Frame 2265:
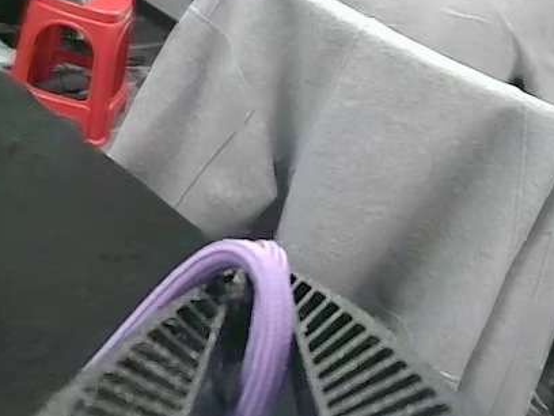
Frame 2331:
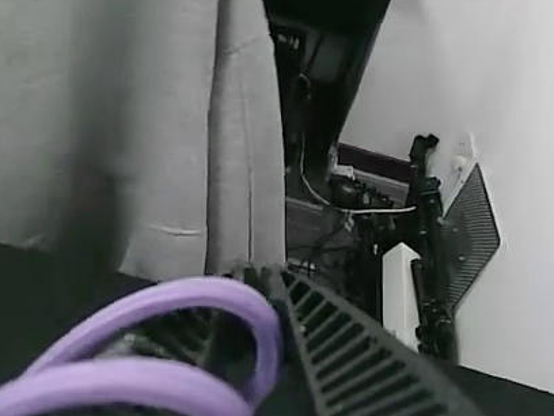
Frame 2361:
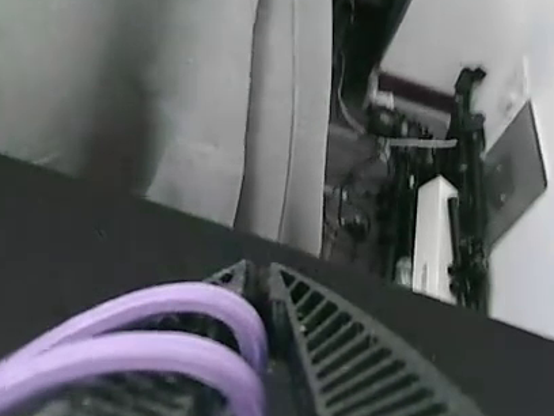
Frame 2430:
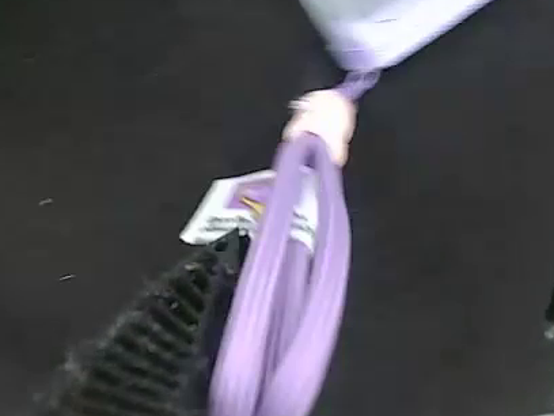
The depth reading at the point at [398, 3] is 22.1cm.
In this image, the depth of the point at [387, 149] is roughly 24.2cm.
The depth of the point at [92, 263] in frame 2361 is 39.8cm.
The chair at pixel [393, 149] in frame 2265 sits 68.6cm from the camera.
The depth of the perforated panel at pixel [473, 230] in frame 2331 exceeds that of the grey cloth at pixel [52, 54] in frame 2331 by 78.7cm.
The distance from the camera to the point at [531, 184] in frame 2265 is 62.5cm.
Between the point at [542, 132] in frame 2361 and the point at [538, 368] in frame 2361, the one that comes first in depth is the point at [538, 368] in frame 2361.
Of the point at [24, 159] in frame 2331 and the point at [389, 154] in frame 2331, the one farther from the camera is the point at [389, 154] in frame 2331.
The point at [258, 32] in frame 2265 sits 72.5cm from the camera.
